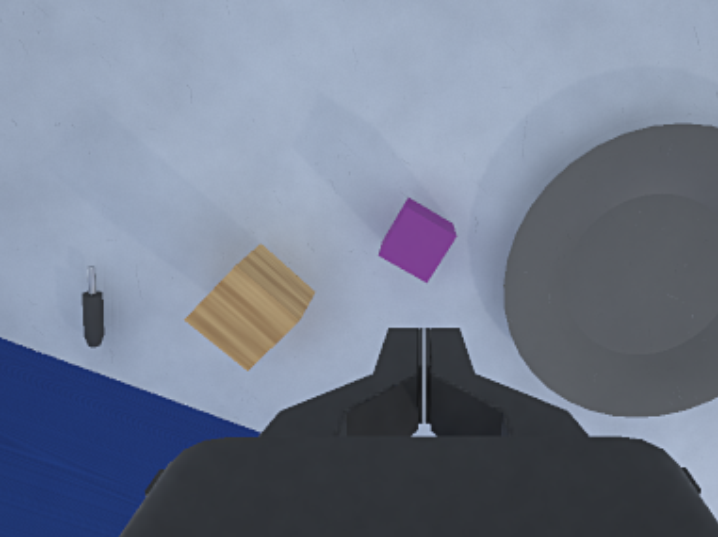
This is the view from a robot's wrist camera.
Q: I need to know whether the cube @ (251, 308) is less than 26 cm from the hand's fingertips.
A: Yes.
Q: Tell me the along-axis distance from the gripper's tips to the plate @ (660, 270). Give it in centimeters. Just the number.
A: 16.9
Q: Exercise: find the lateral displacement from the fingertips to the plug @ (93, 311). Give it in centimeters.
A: 20.3 left
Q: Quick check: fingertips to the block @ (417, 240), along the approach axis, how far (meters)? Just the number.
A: 0.141
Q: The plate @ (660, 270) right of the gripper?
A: Yes.
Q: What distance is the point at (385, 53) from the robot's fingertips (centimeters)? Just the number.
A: 19.7
